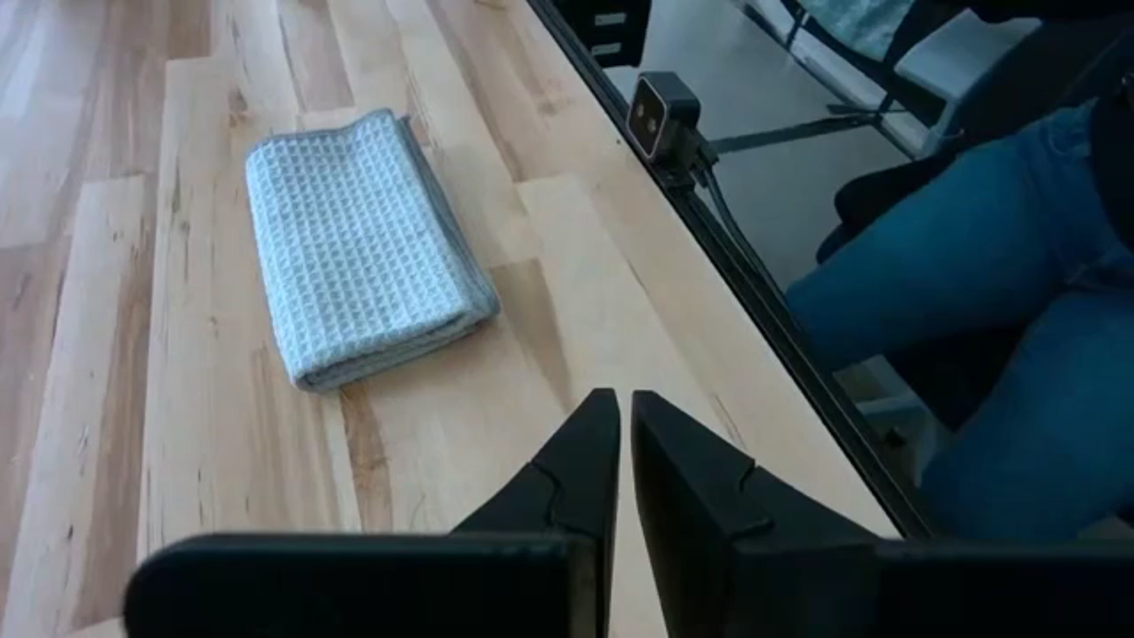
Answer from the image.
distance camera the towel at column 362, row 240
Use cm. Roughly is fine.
32
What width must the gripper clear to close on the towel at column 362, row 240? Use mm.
111
